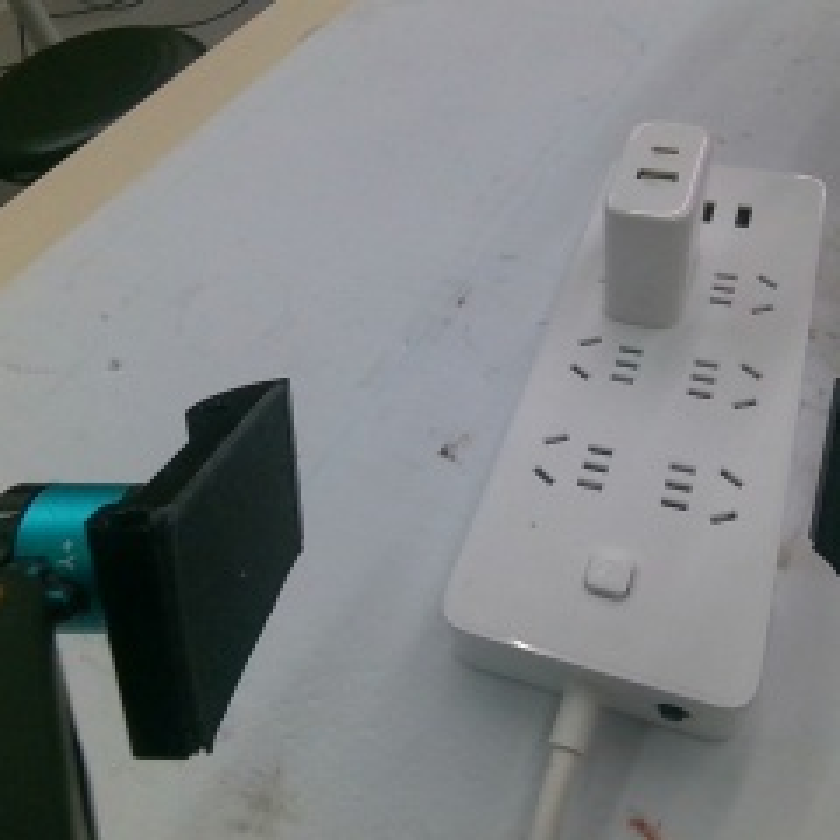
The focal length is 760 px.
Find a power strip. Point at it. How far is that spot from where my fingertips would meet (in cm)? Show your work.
Where the fingertips would meet: at (555, 470), depth: about 11.4 cm
Power strip: at (610, 586), depth: about 20.7 cm
Forward = object depth - fingertip depth = 20.7 - 11.4 = 9.3 cm
Right of the fingertips: about 2.3 cm
Down from the fingertips: about 3.8 cm
Distance = sqrt(forward^2 + right^2 + down^2) = sqrt(9.3^2 + 2.3^2 + 3.8^2) = 10.3 cm
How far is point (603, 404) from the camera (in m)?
0.246
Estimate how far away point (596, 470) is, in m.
0.232
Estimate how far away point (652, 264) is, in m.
0.242
